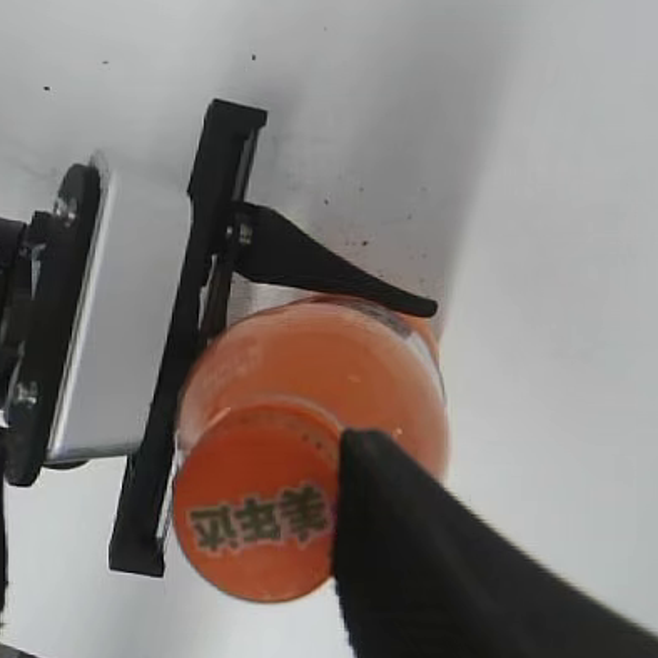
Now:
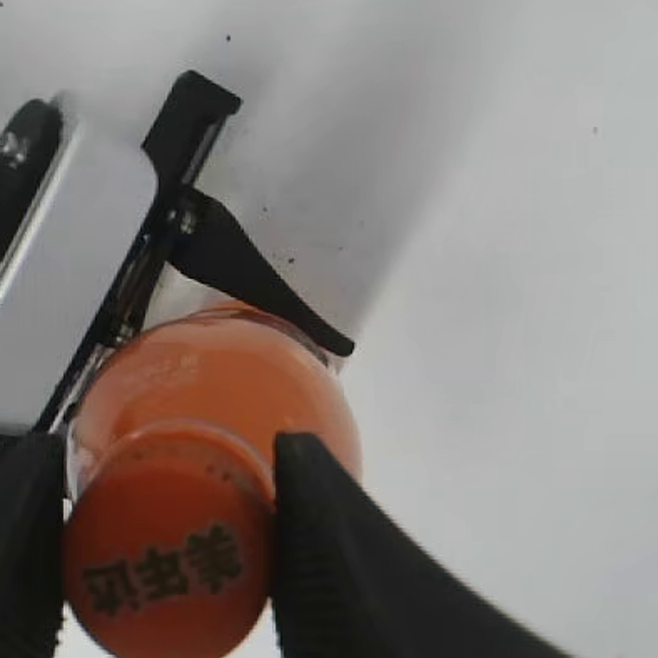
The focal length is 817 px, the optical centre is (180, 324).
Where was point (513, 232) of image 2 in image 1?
[578, 157]
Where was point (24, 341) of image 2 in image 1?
[113, 371]
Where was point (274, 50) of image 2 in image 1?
[298, 55]
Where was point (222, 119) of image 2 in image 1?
[255, 133]
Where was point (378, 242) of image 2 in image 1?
[444, 204]
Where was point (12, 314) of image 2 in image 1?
[97, 350]
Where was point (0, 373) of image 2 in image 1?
[100, 402]
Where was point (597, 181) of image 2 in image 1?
[650, 84]
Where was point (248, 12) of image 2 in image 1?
[264, 28]
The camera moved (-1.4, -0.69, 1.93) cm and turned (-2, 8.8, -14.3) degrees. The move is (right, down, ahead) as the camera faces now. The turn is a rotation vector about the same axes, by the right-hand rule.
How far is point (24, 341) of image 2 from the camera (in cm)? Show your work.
Match in image 1: (113, 371)
Lens distortion: small
Without the rotation = (113, 371) rotated by (2, -8.8, 14.3) degrees = (-21, 309)
Parallax in x = -21 - 24 = -45 px
Pixels from centre = -21 - 180 = -201 px
Depth = (focal length * move right - pixels from centre * move ahead) / parallax = (817 * (-1.4) - (-201) * 1.93) / (-45) = (-1143.8 - (-387.93)) / (-45) = -755.87 / (-45) = 16.8 cm
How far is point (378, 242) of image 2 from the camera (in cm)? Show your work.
Match in image 1: (444, 204)
Lens distortion: small
Without the rotation = (444, 204) rotated by (2, -8.8, 14.3) degrees = (337, 232)
Parallax in x = 337 - 378 = -41 px
Pixels from centre = 337 - 180 = 157 px
Depth = (focal length * move right - pixels from centre * move ahead) / parallax = (817 * (-1.4) - 157 * 1.93) / (-41) = (-1143.8 - 303.01) / (-41) = -1446.81 / (-41) = 35.3 cm
